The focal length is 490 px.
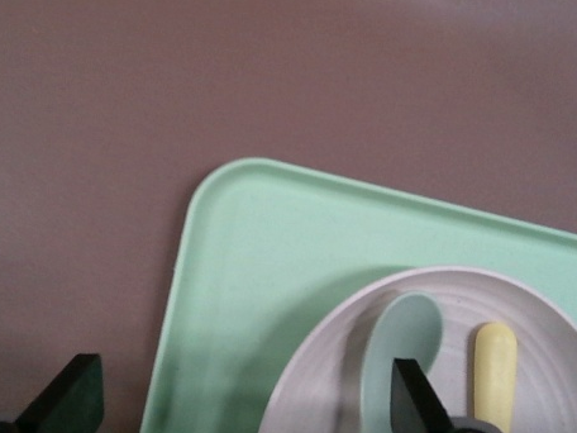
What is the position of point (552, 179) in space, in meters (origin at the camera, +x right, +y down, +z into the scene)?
(0.160, -0.023, 0.299)

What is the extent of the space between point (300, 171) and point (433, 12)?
13.9 centimetres

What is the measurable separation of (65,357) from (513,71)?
0.296 m

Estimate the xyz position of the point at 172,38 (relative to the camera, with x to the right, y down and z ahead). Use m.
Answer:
(-0.060, -0.092, 0.249)

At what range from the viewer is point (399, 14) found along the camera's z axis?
287mm

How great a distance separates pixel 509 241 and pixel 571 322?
5.4 centimetres

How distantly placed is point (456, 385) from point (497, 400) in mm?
20

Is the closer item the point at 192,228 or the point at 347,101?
the point at 192,228

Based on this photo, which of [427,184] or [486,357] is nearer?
[486,357]

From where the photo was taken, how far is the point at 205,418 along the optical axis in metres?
0.225

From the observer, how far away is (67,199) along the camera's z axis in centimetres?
22.5

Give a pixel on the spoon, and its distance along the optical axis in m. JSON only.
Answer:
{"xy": [401, 339], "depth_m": 0.231}

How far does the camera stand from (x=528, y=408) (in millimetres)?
256

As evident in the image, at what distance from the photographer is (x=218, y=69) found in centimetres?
25.3

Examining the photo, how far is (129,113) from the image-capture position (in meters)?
0.238

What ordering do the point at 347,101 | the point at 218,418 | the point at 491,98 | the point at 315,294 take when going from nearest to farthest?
the point at 218,418 < the point at 315,294 < the point at 347,101 < the point at 491,98

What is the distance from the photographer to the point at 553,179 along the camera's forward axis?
299 mm

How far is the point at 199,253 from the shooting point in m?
0.233
